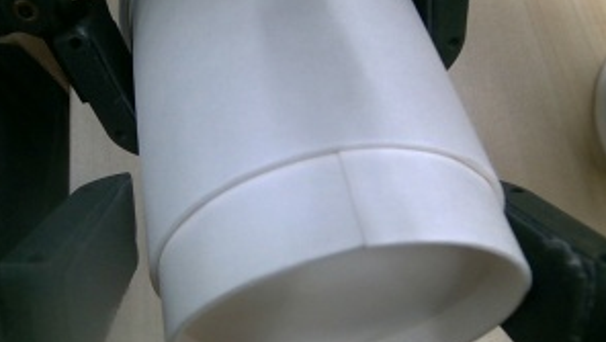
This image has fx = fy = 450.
how far away is the spot at x=304, y=162 from the camera in this shot
(Unit: millimetres) Roughly is fine.
Answer: 57
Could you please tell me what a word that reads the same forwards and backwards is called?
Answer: A word that reads the same in both directions is called a palindrome.
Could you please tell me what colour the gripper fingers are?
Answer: Dark, nearly black
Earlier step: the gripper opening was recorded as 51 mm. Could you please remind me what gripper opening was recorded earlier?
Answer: The gripper opening was recorded as 51 mm.
Work out how far the spot at pixel x=125, y=205 is from the spot at pixel x=478, y=173. (Unit: millimetres) Roughly is fine.
Answer: 58
How far is the spot at pixel x=56, y=312 to the spot at pixel x=175, y=269, in millimetres? Roughly is fine.
Answer: 18
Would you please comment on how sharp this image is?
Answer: The image is somewhat soft and slightly blurry, with little fine detail.
Estimate the distance from the camera to the spot at pixel x=478, y=173. (Unit: millimetres) Roughly is fine.
Answer: 68
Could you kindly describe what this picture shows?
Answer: A white, cup-like cylindrical object with a round opening sits between dark gripper fingers, above a light wood-toned surface.
